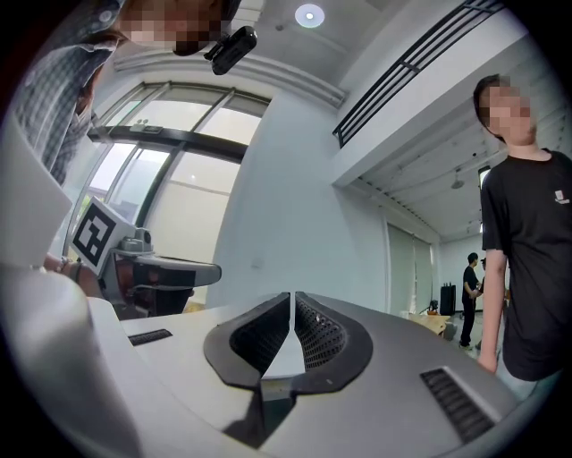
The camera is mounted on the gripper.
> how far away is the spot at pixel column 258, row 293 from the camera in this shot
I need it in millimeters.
1067mm or so.
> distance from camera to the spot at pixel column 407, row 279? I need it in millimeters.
Estimated at 2516mm.
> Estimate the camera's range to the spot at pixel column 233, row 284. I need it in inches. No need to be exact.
40in.
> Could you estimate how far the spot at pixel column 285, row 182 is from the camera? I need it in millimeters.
It's about 1463mm away.
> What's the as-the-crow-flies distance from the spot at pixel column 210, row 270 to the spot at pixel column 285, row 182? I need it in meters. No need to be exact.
It comes to 1.43m.
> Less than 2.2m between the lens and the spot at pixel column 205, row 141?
Yes.
